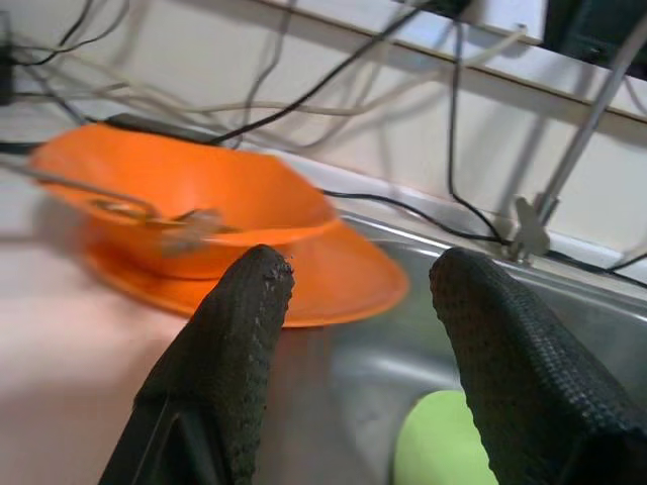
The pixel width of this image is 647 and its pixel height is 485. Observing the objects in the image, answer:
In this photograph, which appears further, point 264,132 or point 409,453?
point 264,132

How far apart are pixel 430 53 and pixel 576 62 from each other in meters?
0.163

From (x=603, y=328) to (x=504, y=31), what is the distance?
1.211 ft

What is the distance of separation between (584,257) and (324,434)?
52.6cm

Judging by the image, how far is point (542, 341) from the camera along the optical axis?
0.213 ft

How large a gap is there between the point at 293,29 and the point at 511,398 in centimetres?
51.1

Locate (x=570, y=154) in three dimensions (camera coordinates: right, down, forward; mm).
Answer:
(279, -101, 465)

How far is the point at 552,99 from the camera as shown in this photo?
499 millimetres

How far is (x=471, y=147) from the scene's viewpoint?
53.3cm

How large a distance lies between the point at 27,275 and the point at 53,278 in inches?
0.51

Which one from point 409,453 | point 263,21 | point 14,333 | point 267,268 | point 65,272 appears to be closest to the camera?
point 267,268

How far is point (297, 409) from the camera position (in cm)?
20.3

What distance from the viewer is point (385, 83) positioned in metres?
0.510

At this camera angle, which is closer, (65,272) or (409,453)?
(65,272)

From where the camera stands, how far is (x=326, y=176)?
21.80 inches

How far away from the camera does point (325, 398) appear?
0.709 feet

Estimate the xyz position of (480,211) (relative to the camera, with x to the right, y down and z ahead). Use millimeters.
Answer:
(214, -43, 567)

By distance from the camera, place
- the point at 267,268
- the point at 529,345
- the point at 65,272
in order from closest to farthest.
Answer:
the point at 529,345
the point at 267,268
the point at 65,272

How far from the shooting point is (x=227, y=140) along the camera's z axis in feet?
1.720

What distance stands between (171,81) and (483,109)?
40.1cm

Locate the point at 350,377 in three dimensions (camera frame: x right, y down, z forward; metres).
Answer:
(0.029, 0.162, 0.490)

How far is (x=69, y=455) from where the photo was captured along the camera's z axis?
155mm
